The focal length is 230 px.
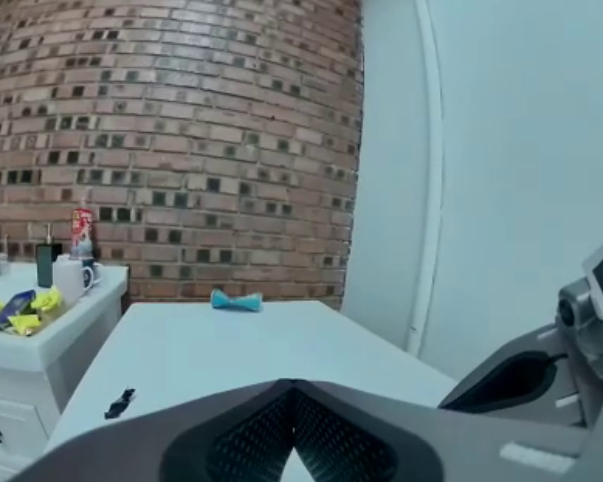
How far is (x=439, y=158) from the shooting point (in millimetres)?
603

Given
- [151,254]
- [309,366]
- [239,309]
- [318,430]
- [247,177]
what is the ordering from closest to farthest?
1. [318,430]
2. [309,366]
3. [239,309]
4. [151,254]
5. [247,177]

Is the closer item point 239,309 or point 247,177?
point 239,309

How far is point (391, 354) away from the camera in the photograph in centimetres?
44.2

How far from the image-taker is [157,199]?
0.679 meters

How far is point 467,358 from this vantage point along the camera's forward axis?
480 millimetres

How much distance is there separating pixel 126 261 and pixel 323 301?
0.755m

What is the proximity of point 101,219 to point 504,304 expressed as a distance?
1.138 m

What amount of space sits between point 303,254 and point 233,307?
14.65 inches

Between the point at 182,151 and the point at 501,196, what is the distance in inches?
35.83

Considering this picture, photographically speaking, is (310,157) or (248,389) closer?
(248,389)

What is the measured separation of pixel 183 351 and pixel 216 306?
0.232 meters

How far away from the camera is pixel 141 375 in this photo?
0.269 metres

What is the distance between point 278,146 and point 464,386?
852 millimetres

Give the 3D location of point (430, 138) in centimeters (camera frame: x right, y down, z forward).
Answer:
(37.6, -30.6, 62.3)

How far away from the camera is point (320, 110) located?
34.86 inches

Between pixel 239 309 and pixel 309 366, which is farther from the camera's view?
pixel 239 309

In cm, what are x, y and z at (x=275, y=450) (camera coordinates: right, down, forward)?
(-1.1, 9.1, 7.8)

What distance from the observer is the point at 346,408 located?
74 millimetres

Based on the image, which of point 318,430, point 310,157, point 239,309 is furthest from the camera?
point 310,157

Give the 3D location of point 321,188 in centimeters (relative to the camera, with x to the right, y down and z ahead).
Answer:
(7.9, -20.7, 91.0)

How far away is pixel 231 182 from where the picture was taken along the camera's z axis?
772mm

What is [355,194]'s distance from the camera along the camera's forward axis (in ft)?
3.200
